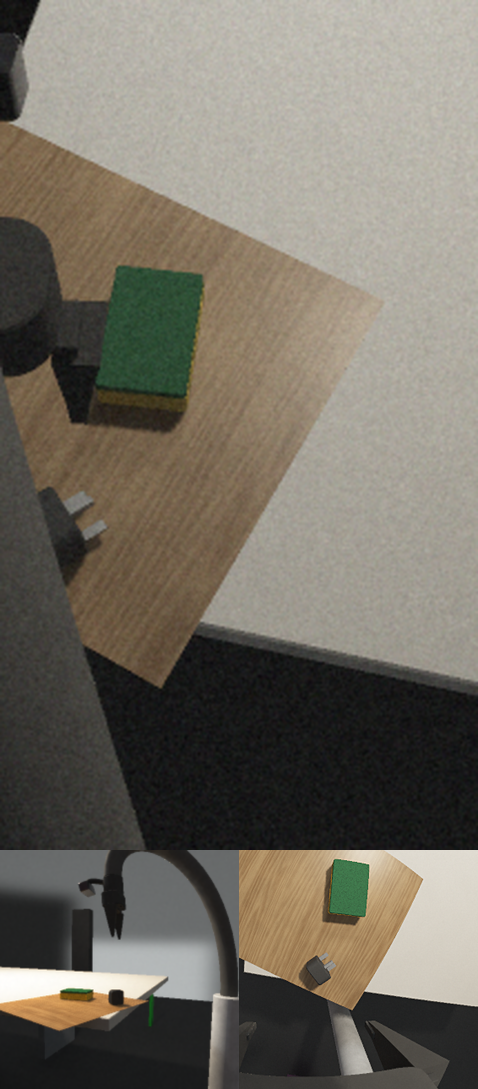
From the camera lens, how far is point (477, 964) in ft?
1.319

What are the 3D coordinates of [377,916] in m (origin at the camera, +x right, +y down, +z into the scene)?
(0.036, -0.092, 0.304)

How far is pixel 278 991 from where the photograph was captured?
113.1 centimetres

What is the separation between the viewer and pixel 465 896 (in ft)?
1.123

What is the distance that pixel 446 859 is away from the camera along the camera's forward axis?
1.013 ft

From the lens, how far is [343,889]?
0.252 m

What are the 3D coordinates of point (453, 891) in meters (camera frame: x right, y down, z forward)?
(0.216, -0.164, 0.331)

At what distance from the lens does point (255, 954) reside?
0.266m

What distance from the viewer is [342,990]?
32.4 cm

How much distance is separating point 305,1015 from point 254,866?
3.777 feet

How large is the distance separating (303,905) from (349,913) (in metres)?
0.076

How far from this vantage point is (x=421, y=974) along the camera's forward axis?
1.181 ft

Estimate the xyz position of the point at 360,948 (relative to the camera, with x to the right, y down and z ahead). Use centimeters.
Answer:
(0.3, -3.6, 31.1)

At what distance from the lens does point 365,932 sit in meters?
0.306
